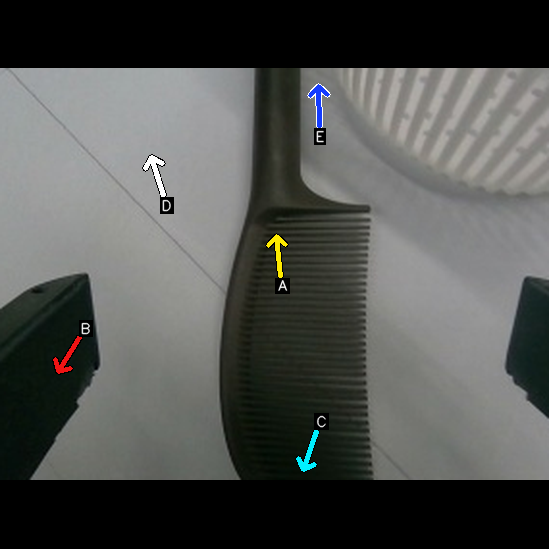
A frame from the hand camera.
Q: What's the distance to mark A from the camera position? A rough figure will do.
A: about 16 cm
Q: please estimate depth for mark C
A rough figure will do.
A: about 14 cm
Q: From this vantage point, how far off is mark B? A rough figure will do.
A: about 8 cm
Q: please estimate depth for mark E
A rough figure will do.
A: about 18 cm
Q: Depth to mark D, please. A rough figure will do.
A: about 18 cm
